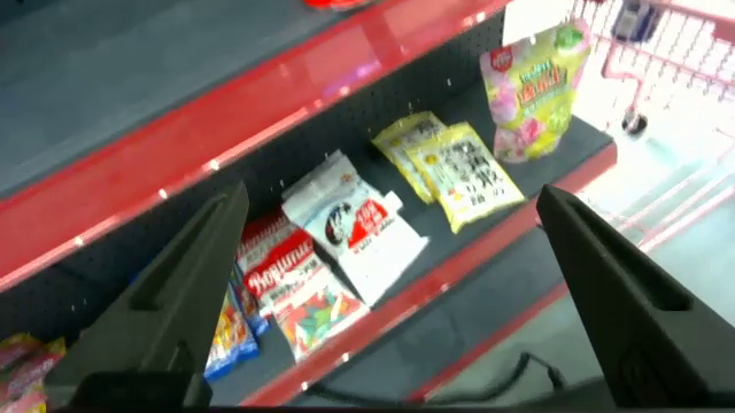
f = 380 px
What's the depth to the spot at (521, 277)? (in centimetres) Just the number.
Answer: 95.4
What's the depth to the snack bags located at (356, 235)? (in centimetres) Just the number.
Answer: 58.7
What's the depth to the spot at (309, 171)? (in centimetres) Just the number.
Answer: 70.7
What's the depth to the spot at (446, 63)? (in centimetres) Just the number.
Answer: 71.5
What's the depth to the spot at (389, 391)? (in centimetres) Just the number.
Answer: 86.4
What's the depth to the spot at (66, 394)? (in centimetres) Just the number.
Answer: 6.3
